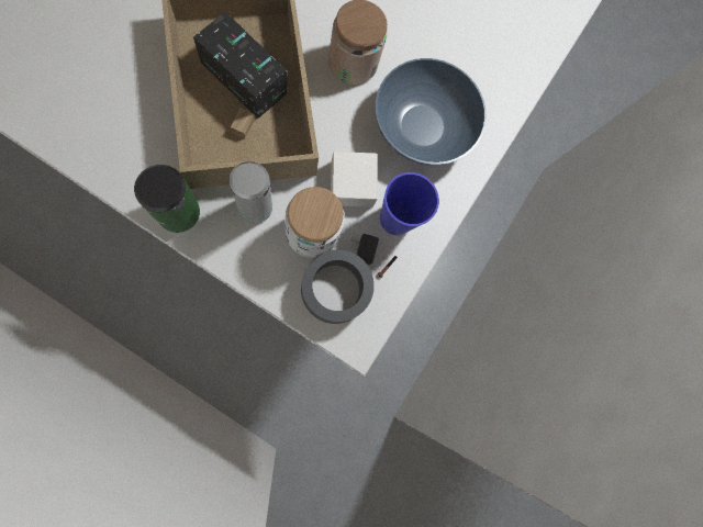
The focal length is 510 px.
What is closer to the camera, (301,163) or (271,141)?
(301,163)

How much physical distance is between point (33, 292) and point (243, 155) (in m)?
0.980

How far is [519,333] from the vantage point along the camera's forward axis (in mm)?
1086

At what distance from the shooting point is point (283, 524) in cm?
150.2

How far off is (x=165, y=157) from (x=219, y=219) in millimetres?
131

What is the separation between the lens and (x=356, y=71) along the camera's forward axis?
824 millimetres

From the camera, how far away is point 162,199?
2.207 ft

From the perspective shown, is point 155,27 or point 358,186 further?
point 155,27

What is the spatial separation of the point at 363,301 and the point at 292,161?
0.231 m

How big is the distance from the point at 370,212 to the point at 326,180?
88mm

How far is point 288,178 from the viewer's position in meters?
0.825

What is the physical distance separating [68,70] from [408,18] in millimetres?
571

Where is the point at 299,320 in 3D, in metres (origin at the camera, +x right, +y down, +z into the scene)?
(-0.080, 0.087, 0.787)

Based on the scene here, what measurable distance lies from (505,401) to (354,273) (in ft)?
1.288

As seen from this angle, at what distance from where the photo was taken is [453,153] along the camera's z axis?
84.3 centimetres

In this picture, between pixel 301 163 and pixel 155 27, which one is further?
pixel 155 27

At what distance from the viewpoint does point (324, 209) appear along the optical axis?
0.708 meters

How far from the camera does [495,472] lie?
816mm

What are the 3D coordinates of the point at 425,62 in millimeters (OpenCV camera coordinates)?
(121, -328, 832)

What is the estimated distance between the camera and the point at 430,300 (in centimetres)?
167.6

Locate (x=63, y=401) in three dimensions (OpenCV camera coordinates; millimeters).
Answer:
(-444, 212, 787)
